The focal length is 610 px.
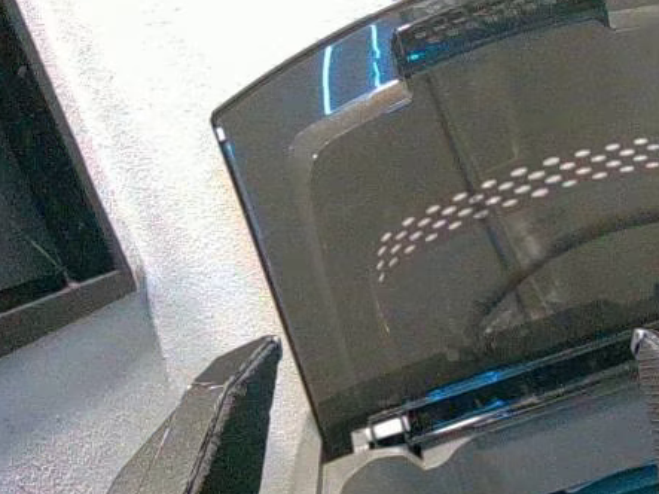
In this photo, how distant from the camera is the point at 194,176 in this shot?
2.089 feet

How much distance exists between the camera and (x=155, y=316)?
653 millimetres

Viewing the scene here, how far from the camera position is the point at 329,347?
1.545ft

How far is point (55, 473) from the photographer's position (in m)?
0.449

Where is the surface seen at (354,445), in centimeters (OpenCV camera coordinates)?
(1.9, 15.5, 46.5)

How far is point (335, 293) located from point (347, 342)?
41mm

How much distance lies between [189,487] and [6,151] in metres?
0.598

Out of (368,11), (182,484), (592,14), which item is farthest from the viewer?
(368,11)

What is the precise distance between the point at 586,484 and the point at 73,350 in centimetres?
43.6

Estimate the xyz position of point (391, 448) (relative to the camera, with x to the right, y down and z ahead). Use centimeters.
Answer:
(4.7, 15.3, 45.1)

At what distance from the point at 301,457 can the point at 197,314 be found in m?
0.236

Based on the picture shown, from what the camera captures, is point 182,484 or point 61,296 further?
point 61,296

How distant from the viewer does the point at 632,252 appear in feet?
1.468

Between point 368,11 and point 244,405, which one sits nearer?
point 244,405

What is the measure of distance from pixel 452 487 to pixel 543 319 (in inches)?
5.82

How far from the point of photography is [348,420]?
0.480 metres

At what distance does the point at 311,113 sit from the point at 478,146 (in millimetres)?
123

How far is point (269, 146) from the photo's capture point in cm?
45.1

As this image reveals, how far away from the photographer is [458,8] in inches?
16.56

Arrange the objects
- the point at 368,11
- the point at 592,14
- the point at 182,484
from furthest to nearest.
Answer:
the point at 368,11 > the point at 592,14 > the point at 182,484

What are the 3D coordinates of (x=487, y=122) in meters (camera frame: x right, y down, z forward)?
(0.113, -0.089, 0.432)

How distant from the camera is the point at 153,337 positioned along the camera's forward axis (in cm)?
64.4

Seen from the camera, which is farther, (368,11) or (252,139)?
(368,11)
